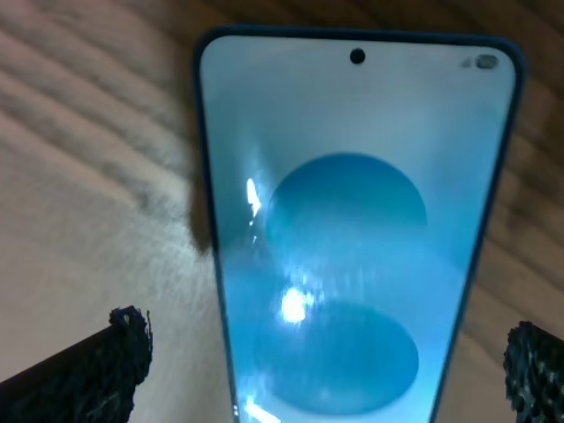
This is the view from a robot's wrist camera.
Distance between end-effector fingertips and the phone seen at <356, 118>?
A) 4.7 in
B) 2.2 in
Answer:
B)
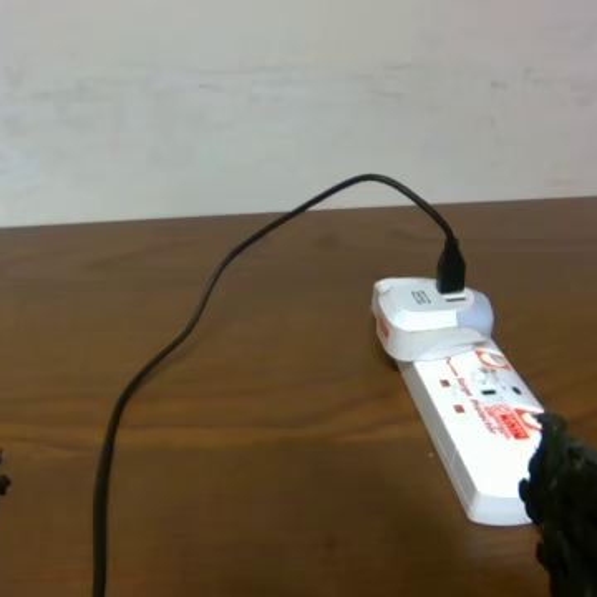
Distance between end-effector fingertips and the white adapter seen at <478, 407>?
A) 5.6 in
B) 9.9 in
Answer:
B)
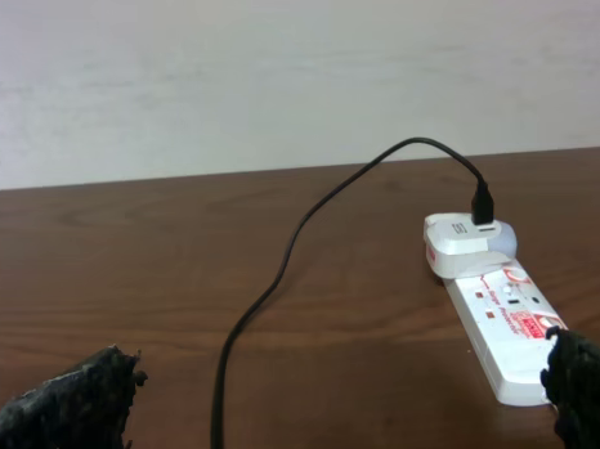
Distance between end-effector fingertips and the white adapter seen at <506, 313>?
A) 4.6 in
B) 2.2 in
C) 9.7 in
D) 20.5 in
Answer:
C)
